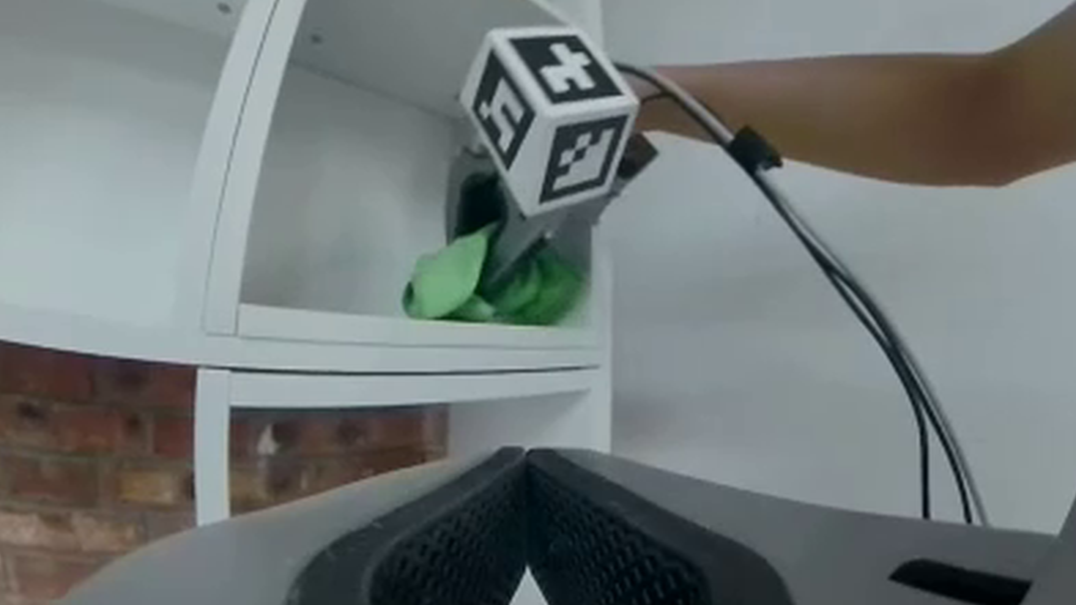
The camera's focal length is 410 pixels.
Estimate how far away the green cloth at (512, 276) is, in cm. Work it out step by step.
Physical span ~ 14.0 cm
Edge pixels: (413, 271), (585, 281)
Apparent span = sqrt((585 - 413)**2 + (281 - 271)**2) = 172 px
Depth = focal length * physical span / apparent span = 410 * 14.0 / 172 = 33.4 cm
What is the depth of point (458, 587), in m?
0.07
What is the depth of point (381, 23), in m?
0.38
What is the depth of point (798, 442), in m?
0.47
